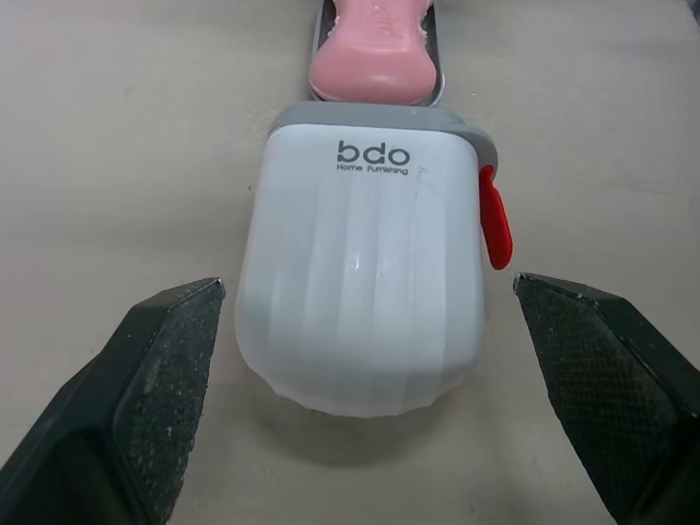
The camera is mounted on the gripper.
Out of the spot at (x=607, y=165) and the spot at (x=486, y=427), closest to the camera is the spot at (x=486, y=427).
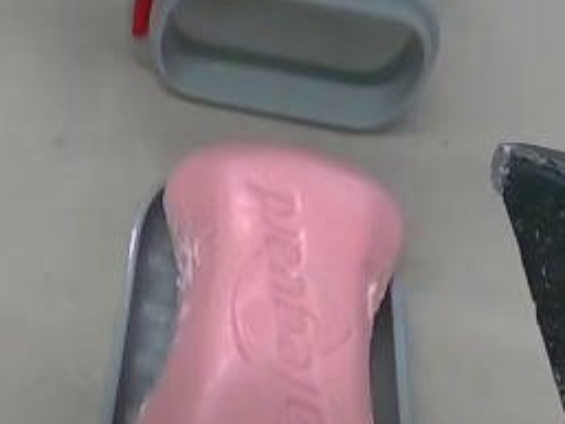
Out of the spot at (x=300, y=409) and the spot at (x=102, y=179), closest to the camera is the spot at (x=300, y=409).
